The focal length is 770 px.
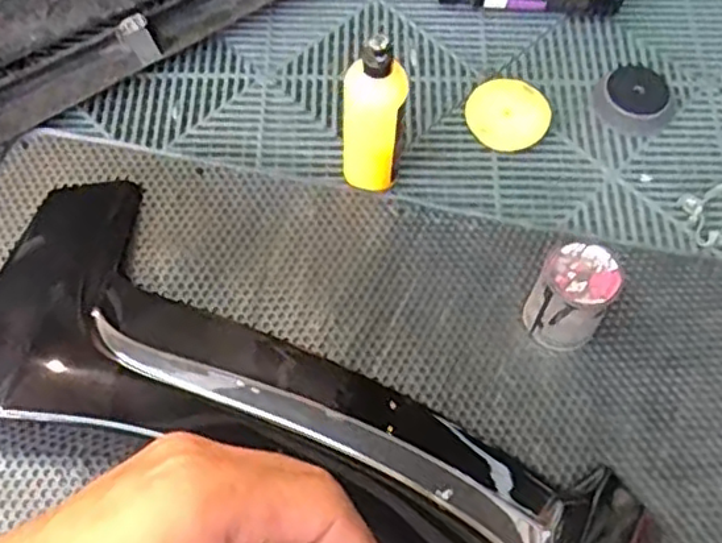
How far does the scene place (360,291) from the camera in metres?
0.815

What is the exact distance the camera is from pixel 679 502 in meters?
0.723

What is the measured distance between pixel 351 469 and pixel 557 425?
223 millimetres

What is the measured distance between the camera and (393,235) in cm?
84.8

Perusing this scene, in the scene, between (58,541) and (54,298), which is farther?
(54,298)

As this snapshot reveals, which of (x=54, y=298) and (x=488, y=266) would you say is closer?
(x=54, y=298)

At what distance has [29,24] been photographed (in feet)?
3.082

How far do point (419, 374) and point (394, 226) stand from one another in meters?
0.176

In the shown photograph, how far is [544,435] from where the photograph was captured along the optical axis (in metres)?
0.752

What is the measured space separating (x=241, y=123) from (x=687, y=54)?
0.571 m

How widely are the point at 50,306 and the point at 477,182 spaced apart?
1.588ft

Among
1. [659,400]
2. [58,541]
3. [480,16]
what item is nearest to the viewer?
[58,541]

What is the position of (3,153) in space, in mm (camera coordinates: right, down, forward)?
(-411, -136, 880)

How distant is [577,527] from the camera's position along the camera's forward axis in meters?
0.664

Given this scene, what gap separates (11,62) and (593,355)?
76.5cm

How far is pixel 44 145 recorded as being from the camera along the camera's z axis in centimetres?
89.8

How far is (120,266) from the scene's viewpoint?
31.81 inches

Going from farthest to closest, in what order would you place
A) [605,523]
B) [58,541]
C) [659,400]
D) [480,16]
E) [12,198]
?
[480,16] → [12,198] → [659,400] → [605,523] → [58,541]

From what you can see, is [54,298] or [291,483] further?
[54,298]

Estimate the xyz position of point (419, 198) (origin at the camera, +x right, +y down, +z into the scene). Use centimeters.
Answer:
(6.7, -8.4, 87.5)

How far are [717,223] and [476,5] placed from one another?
406 millimetres

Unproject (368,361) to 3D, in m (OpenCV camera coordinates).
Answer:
(0.007, 0.092, 0.779)

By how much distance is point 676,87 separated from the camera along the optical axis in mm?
952
